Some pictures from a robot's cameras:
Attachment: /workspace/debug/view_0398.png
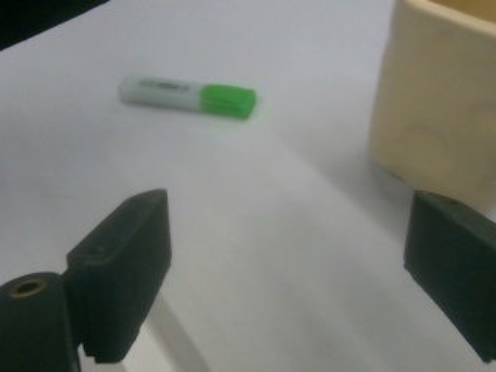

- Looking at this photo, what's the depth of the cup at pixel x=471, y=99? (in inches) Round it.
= 5
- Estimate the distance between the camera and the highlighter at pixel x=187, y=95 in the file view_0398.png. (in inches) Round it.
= 11
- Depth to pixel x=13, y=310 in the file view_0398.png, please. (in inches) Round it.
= 2
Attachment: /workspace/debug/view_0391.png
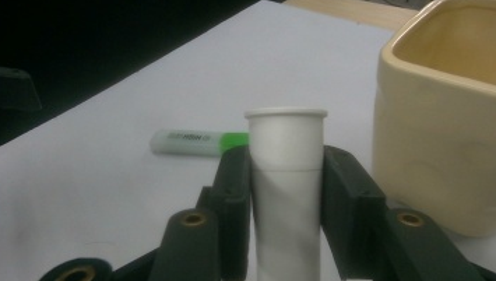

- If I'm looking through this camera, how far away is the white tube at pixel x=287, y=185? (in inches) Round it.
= 3
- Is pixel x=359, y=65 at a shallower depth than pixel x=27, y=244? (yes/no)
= no
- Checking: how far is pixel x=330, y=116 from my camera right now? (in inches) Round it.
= 11
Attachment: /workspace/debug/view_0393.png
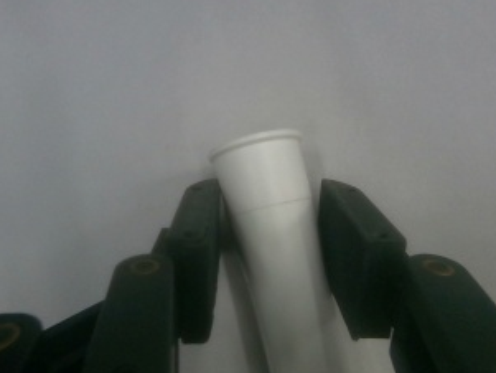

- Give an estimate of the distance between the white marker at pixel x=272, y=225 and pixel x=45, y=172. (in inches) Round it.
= 3
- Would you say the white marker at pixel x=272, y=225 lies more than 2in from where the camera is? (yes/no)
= yes
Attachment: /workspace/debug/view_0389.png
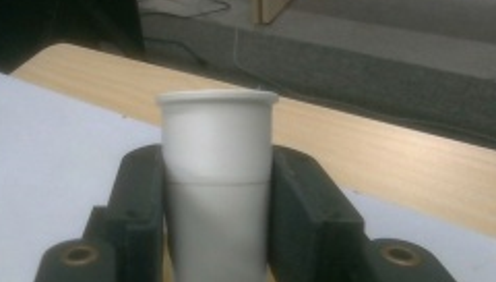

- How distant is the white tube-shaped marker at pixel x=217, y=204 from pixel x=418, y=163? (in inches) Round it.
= 12
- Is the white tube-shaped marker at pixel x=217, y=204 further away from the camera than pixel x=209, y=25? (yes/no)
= no
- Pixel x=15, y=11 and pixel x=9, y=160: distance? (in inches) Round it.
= 33
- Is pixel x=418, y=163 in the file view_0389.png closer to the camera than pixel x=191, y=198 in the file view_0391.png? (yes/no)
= no
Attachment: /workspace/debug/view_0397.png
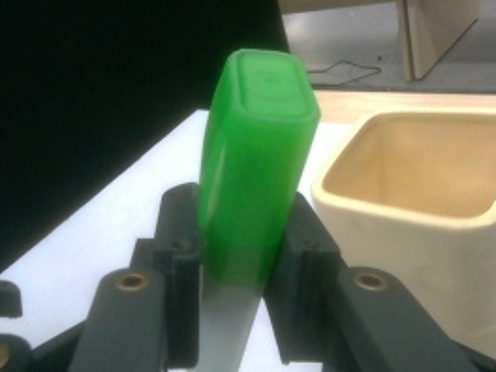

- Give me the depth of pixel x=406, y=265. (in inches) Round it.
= 8
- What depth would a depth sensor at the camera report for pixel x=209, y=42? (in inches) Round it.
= 51
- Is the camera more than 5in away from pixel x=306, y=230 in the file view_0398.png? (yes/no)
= yes
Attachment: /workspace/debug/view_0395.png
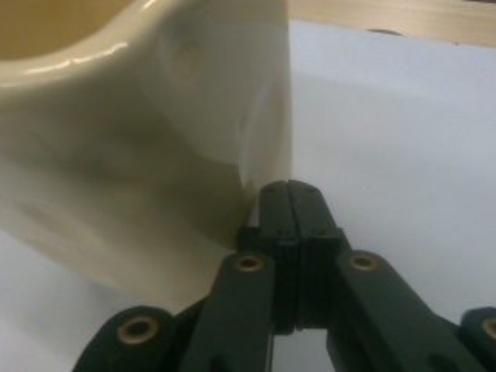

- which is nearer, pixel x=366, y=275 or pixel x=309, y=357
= pixel x=366, y=275
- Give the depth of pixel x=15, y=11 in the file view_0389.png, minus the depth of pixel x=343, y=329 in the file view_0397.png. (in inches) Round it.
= 37
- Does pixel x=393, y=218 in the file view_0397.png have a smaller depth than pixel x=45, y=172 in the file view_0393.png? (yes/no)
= no
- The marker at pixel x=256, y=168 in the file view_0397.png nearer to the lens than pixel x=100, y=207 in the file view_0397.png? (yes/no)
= yes
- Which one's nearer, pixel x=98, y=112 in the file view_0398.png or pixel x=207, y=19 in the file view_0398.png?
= pixel x=98, y=112 in the file view_0398.png
